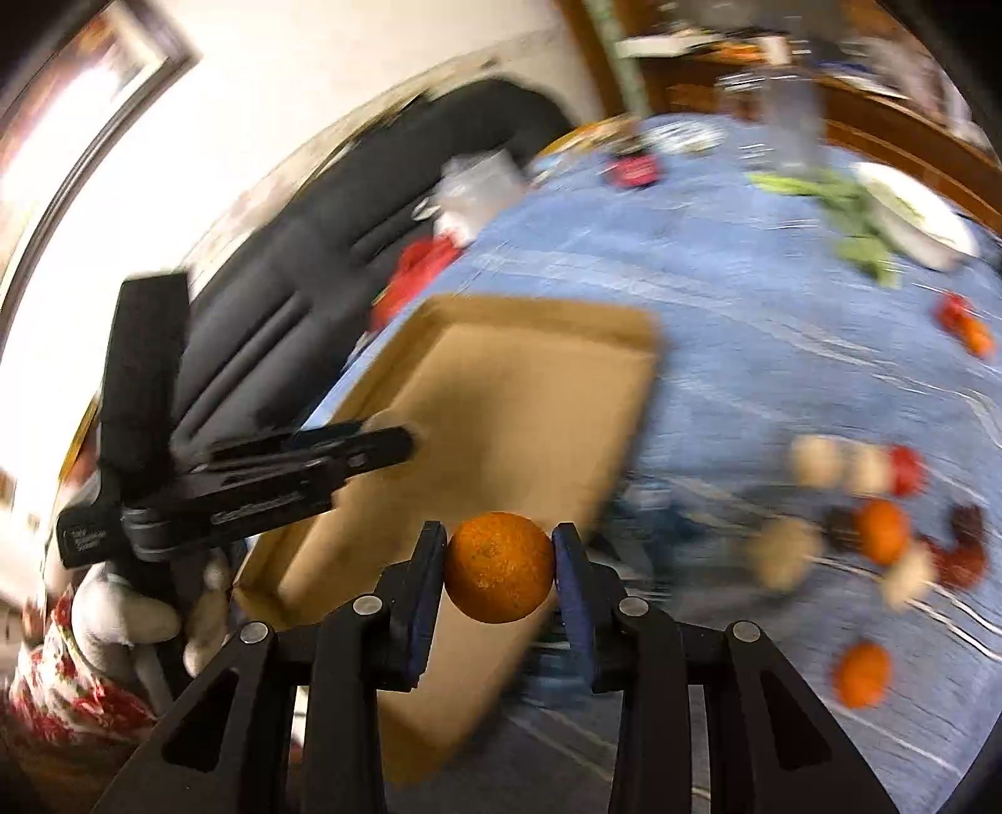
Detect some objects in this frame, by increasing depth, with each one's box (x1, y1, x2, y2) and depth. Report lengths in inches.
- brown cardboard tray: [234, 296, 659, 782]; 10.2 in
- white plastic bag: [413, 150, 527, 247]; 26.2 in
- red plastic bag: [370, 235, 462, 333]; 28.1 in
- black leather sofa: [173, 78, 571, 457]; 37.0 in

